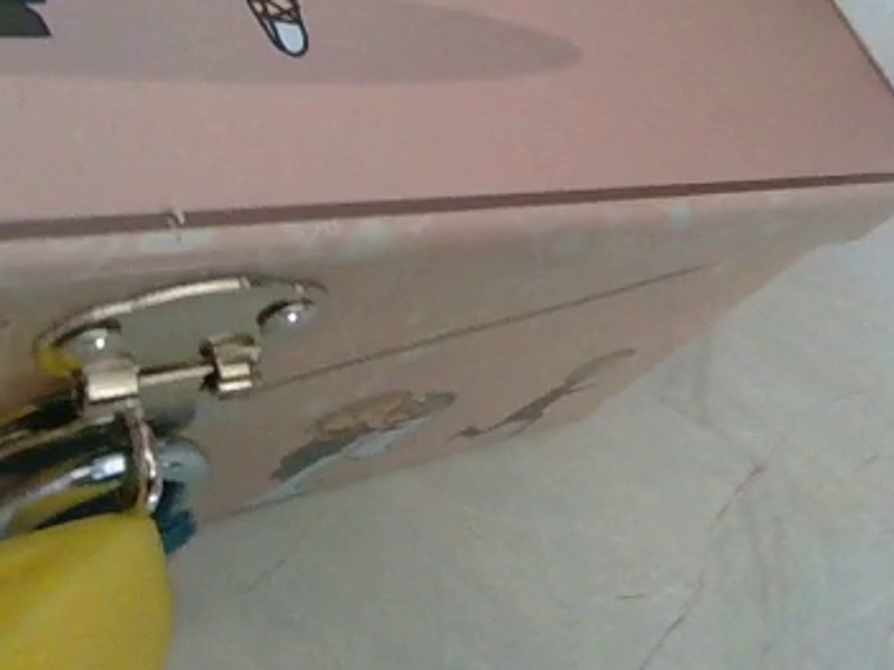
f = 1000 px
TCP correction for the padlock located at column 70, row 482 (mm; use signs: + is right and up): [-42, +13]
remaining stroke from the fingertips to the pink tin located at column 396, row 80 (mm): 22
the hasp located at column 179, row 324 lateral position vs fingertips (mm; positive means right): -31
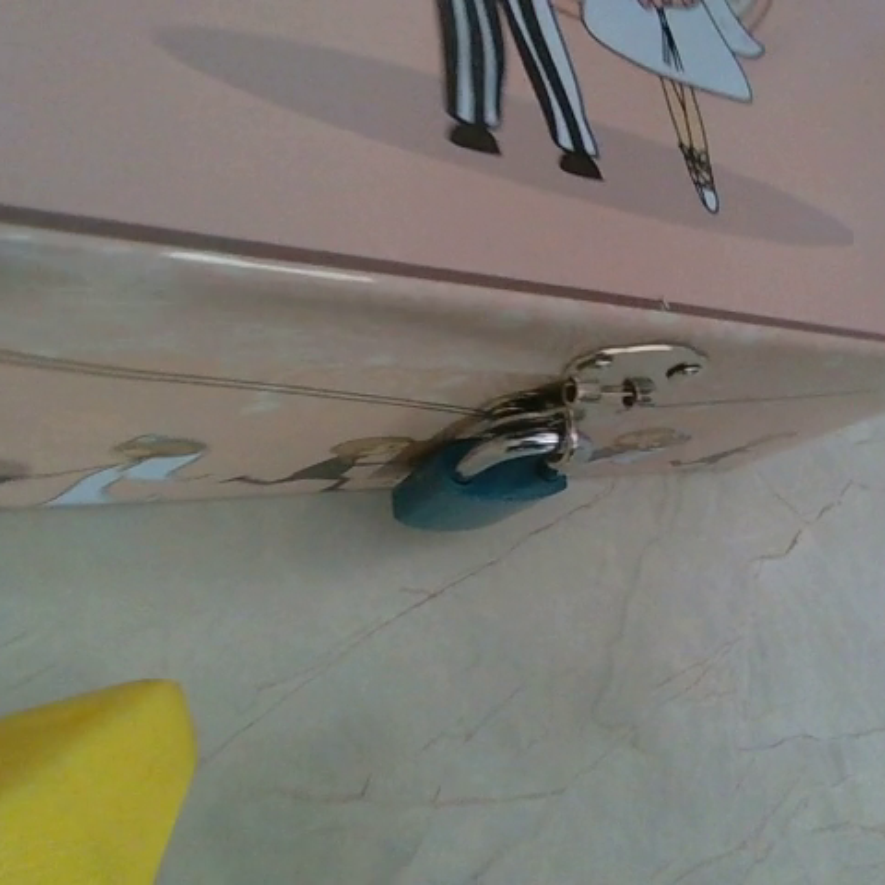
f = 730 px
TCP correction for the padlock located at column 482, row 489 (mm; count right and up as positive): [-12, +12]
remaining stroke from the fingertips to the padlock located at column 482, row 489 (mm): 39
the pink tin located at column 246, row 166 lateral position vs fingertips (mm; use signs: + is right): -26
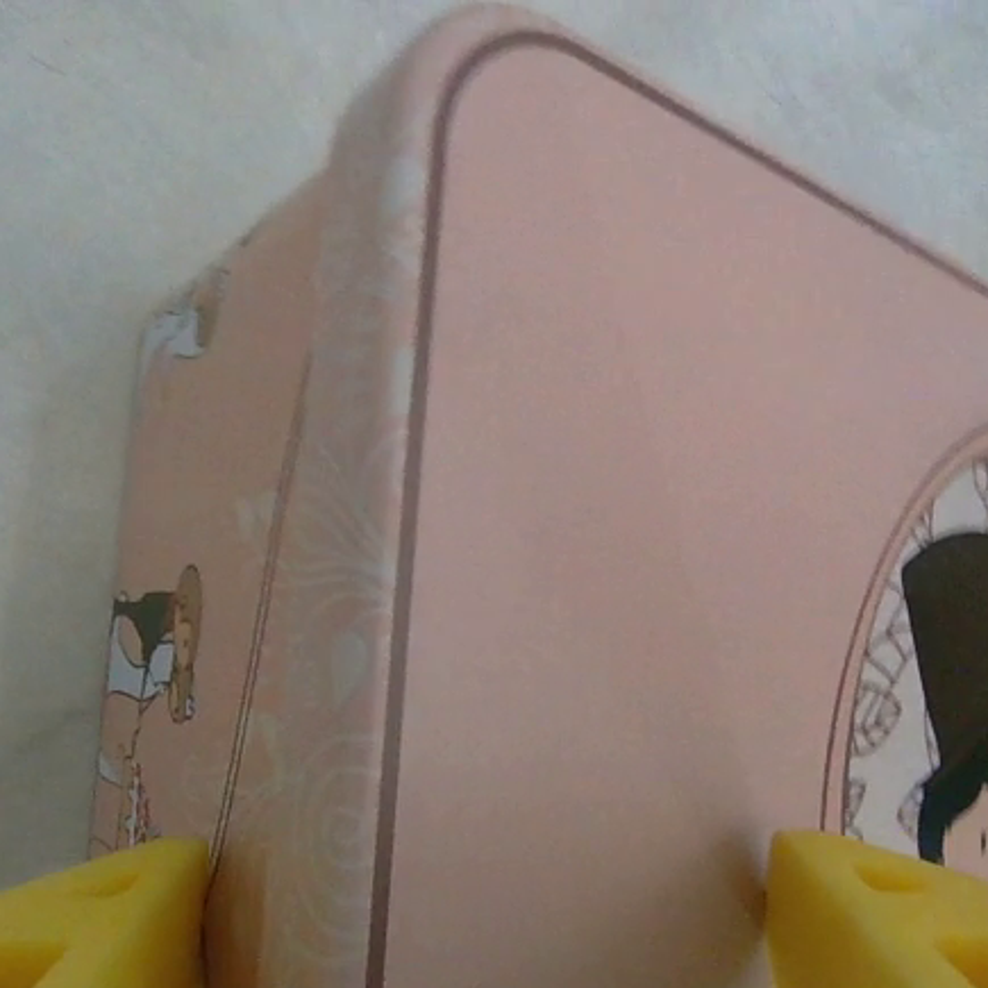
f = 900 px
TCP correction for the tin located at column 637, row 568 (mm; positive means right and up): [+15, +29]
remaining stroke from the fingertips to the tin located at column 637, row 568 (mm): 15
